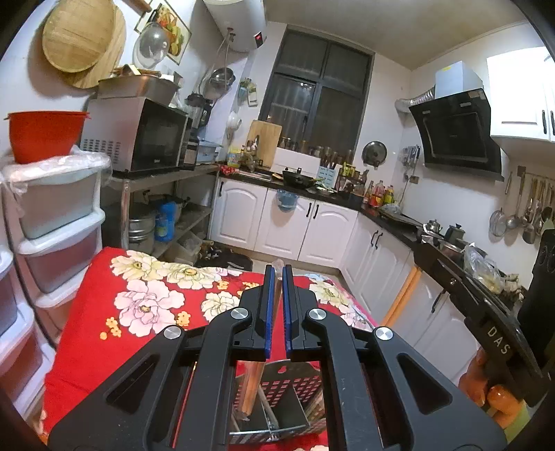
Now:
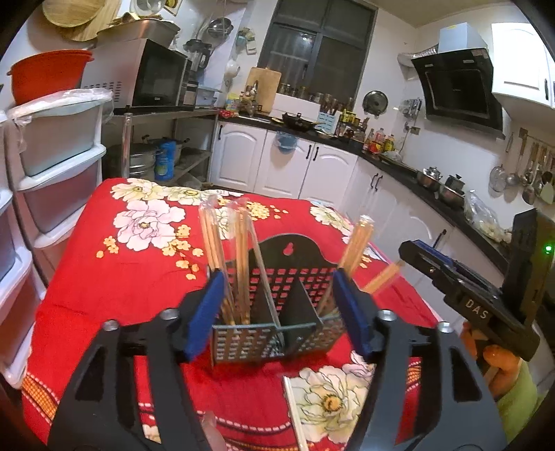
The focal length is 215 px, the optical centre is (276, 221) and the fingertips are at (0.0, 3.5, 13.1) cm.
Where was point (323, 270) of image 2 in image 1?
[315, 377]
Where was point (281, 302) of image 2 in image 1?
[275, 401]
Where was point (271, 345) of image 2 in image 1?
[267, 437]
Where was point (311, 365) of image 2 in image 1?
[303, 445]
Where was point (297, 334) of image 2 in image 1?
[289, 431]
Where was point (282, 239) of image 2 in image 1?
[276, 364]
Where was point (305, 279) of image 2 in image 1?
[297, 385]
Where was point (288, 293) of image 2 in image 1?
[281, 395]
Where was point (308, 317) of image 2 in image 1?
[299, 419]
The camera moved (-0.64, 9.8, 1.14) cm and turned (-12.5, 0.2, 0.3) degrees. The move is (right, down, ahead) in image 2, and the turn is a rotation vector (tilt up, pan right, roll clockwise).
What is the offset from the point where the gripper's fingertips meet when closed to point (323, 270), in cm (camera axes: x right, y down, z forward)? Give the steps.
In image 1: (315, 377)
Lens distortion: too large to triangulate
Estimated depth ≈ 27.4 cm
Right of the camera ≈ 6.2 cm
Down from the camera ≈ 6.4 cm
Offset = (right, down, depth) − fingertips = (6.2, 6.4, 27.4) − (0.0, 3.5, 13.1) = (6.2, 2.9, 14.3) cm
Between the fingers? no
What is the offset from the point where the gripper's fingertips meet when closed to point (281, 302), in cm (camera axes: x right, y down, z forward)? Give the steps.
In image 1: (275, 401)
Lens distortion: too large to triangulate
Estimated depth ≈ 28.4 cm
Right of the camera ≈ 0.6 cm
Down from the camera ≈ 11.3 cm
Offset = (right, down, depth) − fingertips = (0.6, 11.3, 28.4) − (0.0, 3.5, 13.1) = (0.6, 7.8, 15.3) cm
Between the fingers? no
